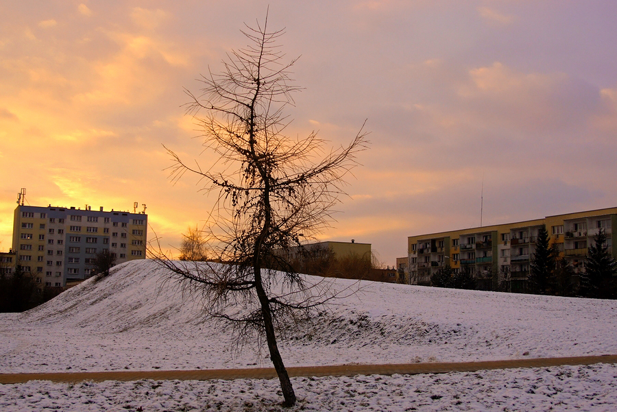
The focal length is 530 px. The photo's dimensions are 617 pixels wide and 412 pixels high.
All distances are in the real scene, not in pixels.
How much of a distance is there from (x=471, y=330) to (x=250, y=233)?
11964mm

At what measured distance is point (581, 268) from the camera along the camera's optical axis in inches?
2697

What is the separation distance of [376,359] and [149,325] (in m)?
17.0

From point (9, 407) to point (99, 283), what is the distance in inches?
1594

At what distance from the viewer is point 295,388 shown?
1006 cm

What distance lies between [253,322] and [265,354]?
28.5ft

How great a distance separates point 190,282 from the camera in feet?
29.1

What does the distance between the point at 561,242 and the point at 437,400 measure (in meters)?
68.1

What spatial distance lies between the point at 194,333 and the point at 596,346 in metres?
16.1

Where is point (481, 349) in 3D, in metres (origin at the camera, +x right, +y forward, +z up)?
(5.24, 15.91, -4.36)

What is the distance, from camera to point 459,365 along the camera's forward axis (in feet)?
39.7

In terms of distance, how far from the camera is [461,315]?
20.4 meters

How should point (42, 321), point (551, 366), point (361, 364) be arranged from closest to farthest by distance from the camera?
point (551, 366)
point (361, 364)
point (42, 321)

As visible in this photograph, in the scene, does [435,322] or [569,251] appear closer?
[435,322]

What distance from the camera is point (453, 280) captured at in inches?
2825

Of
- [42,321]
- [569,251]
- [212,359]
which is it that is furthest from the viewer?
[569,251]

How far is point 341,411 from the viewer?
8.69 metres

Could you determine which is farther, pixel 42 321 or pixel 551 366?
pixel 42 321

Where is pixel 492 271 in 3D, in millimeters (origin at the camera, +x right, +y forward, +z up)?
(25475, 72750, -9108)

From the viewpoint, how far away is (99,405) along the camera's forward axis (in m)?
8.70

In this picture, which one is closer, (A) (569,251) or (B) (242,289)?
(B) (242,289)

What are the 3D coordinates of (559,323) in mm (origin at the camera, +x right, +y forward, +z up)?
(8811, 18484, -4146)

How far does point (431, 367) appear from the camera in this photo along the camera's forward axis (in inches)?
472
